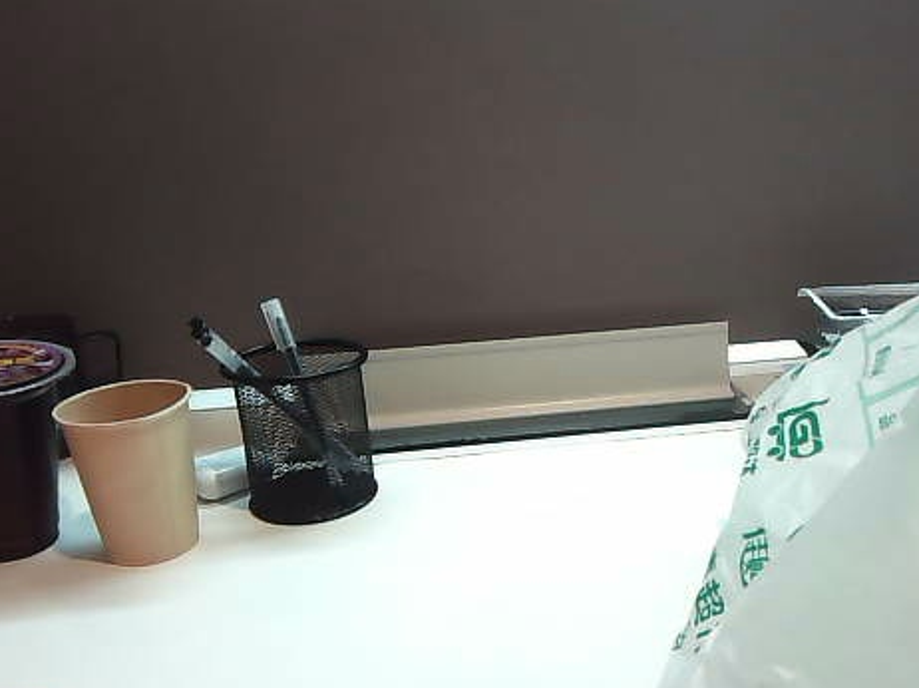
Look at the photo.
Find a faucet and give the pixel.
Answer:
No faucet visible.
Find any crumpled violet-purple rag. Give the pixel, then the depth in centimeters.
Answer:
Not in frame.
